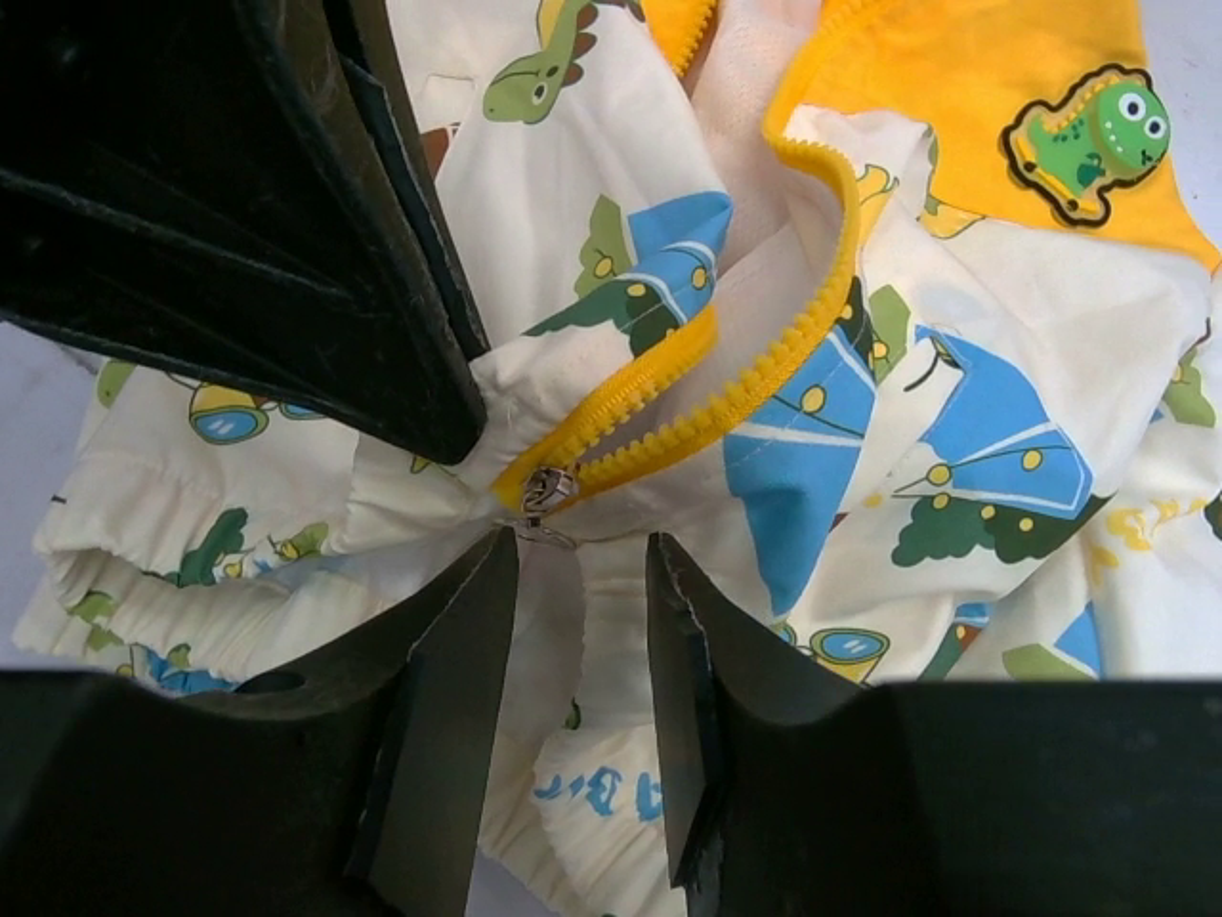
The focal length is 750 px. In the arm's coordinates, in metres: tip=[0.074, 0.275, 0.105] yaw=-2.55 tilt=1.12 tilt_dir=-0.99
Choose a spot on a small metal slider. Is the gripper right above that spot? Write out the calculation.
Small metal slider: at (550, 490)
Spot straight below the gripper: (581, 560)
Gap right in the image ≈ -0.007 m
Gap up in the image ≈ 0.012 m
Image right, in the arm's axes = (cos(yaw), sin(yaw)) = (cos(-2.55), sin(-2.55)) = (-0.830, -0.558)
Image up, in the arm's axes = (-sin(yaw), cos(yaw)) = (0.558, -0.830)
Move = gap right × image right + gap up × image up = -0.007 × (-0.830, -0.558) + 0.012 × (0.558, -0.830) = (0.013, -0.006) m
Target = tip + move = (0.074, 0.275) + (0.013, -0.006) = (0.087, 0.269) m
Length of the move = √(0.013² + (-0.006)²) = 0.014 m
Lined up (within 0.02 m)? 0.014 < 0.02, so yes
